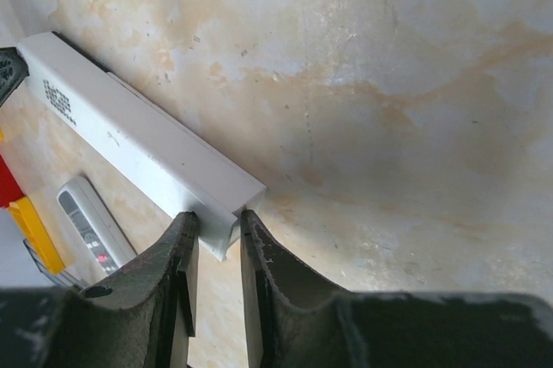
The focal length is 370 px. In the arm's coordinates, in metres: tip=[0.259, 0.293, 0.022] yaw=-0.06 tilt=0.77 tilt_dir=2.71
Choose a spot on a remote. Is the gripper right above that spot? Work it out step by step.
Remote: at (96, 224)
Spot straight below the gripper: (219, 216)
Gap right in the image ~ -0.131 m
Gap up in the image ~ -0.094 m
Image right, in the arm's axes = (cos(yaw), sin(yaw)) = (cos(-0.06), sin(-0.06)) = (0.998, -0.060)
Image up, in the arm's axes = (-sin(yaw), cos(yaw)) = (0.060, 0.998)
Move = gap right * image right + gap up * image up = -0.131 * (0.998, -0.060) + (-0.094) * (0.060, 0.998) = (-0.136, -0.086) m
Target = tip + move = (0.259, 0.293) + (-0.136, -0.086) = (0.123, 0.207) m
Length of the move = sqrt((-0.136)**2 + (-0.086)**2) = 0.161 m
Lined up (within 0.02 m)? 0.161 >= 0.02, so no
